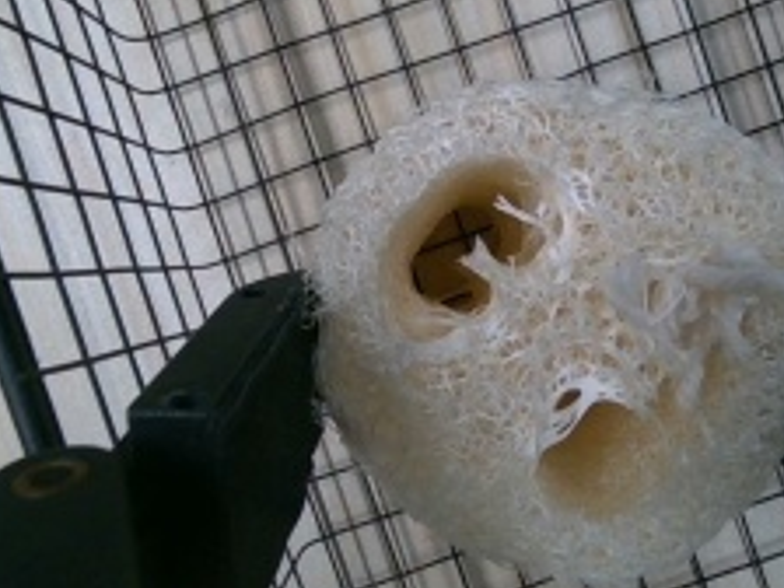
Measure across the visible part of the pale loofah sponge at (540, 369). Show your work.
Actual size ≈ 5.2 cm
Edge pixels: (473, 552), (643, 96)
Size in pixels = sqrt((643 - 473)^2 + (552 - 96)^2) = 487 px
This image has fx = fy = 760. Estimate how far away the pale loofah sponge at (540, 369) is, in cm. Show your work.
Depth = focal length * actual size / size in pixels = 760 * 5.2 / 487 = 8.1 cm
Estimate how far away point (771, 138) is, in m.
0.171
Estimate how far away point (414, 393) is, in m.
0.080
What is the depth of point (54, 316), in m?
0.169
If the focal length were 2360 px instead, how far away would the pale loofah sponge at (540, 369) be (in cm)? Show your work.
Depth = focal length * actual size / size in pixels = 2360 * 5.2 / 487 = 25.2 cm
